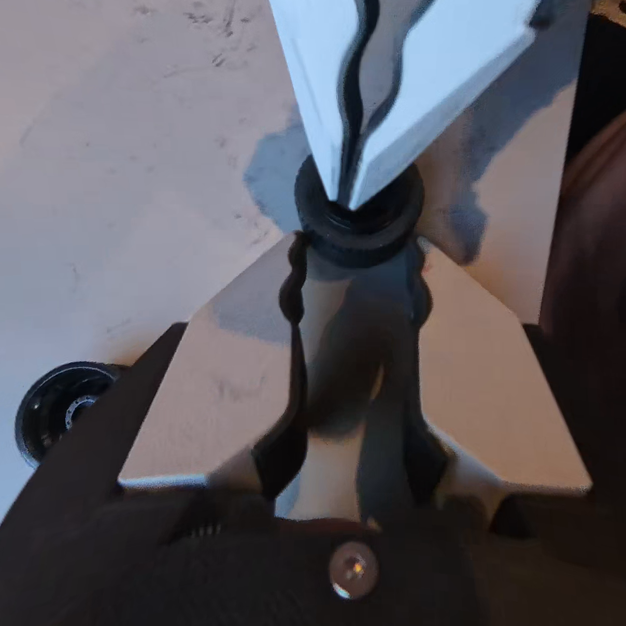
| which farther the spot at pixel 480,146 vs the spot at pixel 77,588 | the spot at pixel 480,146 |
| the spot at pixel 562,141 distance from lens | 159 mm |
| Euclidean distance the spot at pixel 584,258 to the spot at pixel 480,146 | 70 mm |
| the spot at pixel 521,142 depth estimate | 160 mm |
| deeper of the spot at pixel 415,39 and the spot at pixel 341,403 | the spot at pixel 341,403 |
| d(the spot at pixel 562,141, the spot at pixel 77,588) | 198 mm |
